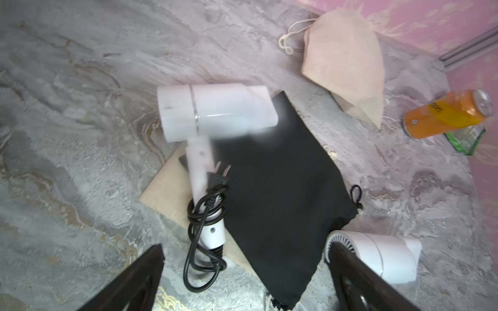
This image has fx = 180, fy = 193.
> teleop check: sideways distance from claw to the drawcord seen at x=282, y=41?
Right: 7.4 cm
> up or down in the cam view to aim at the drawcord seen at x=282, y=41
Up
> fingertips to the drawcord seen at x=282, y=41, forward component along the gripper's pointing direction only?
About 35.6 cm
